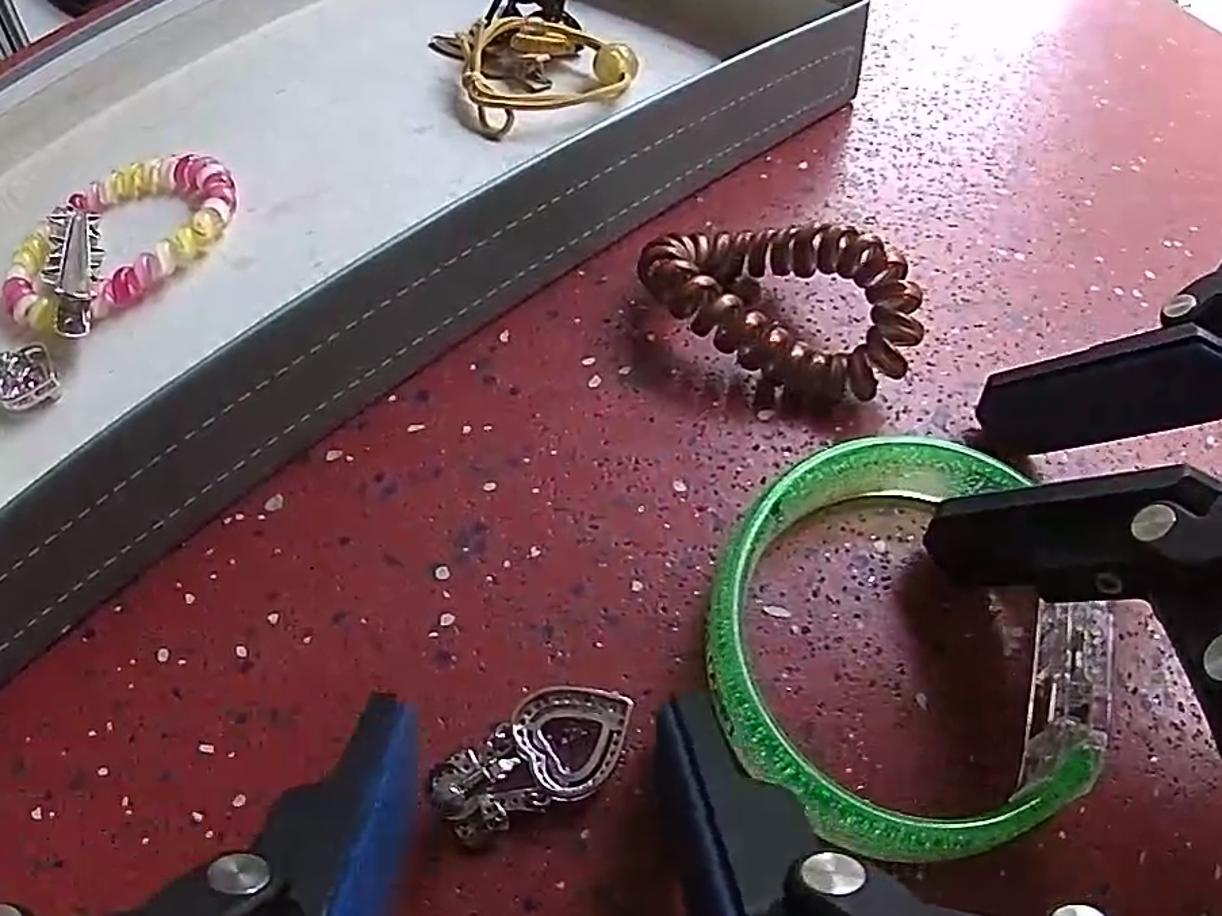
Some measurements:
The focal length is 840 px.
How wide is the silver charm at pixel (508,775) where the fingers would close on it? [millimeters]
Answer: My estimate is 16 mm.
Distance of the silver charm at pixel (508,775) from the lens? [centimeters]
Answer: I'd estimate 12.0 cm.
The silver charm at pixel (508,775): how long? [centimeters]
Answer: 3.3 cm, roughly.
